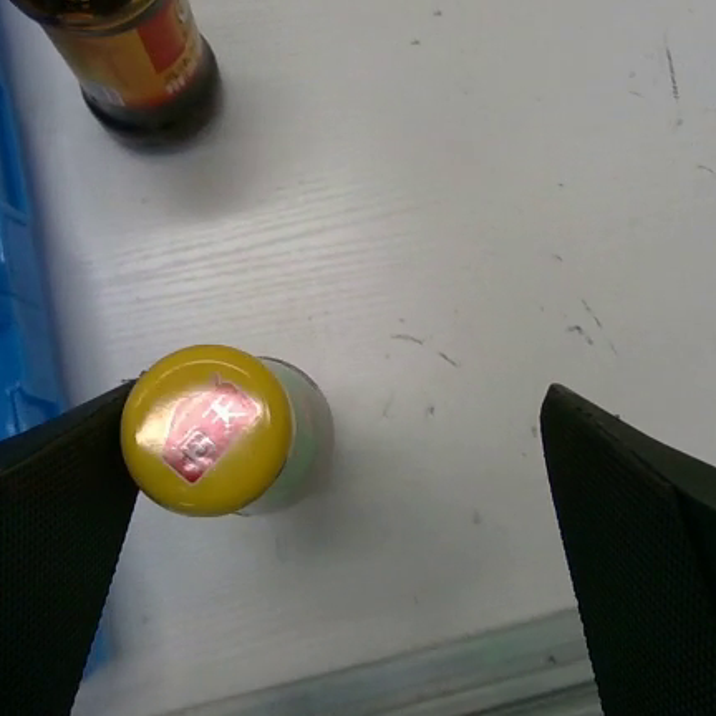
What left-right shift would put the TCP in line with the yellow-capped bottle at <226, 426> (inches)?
left by 0.9 inches

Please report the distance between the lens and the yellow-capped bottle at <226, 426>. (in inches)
4.9 inches

